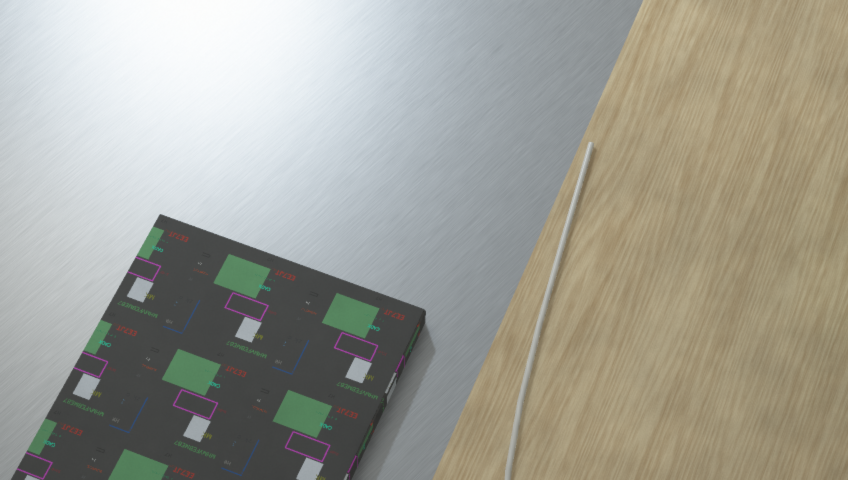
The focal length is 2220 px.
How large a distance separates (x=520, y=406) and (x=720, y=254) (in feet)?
0.511

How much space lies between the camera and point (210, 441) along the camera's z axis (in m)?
1.200

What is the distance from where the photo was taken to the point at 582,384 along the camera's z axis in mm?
1236

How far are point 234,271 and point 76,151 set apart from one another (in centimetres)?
13.5

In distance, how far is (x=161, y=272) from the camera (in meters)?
1.256

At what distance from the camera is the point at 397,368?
1.227 metres

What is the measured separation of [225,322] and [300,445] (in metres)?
0.088

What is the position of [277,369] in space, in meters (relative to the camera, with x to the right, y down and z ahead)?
(-0.081, 0.071, 1.224)

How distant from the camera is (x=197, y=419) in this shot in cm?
120.7

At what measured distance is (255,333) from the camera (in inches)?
48.66

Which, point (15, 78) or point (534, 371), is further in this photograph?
point (15, 78)

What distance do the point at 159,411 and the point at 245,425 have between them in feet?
0.157

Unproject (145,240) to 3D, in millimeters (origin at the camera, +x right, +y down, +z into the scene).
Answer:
(-159, 0, 1267)

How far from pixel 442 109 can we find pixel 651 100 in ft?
0.415

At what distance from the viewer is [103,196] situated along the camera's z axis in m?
1.299

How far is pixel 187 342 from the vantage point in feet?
4.043

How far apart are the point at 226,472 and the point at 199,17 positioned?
319mm

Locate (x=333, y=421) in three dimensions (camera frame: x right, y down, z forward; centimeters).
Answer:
(-4.9, 9.9, 120.8)

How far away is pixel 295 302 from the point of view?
124.7 cm

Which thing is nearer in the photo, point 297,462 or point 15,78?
point 297,462
